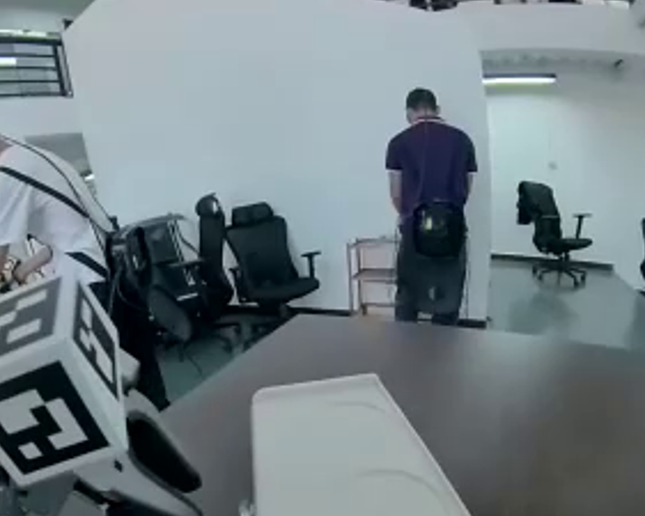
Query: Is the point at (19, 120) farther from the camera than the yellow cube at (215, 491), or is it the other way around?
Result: Not visible.
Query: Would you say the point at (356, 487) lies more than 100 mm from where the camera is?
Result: Yes.
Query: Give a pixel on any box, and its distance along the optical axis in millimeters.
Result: (366, 471), 228 mm
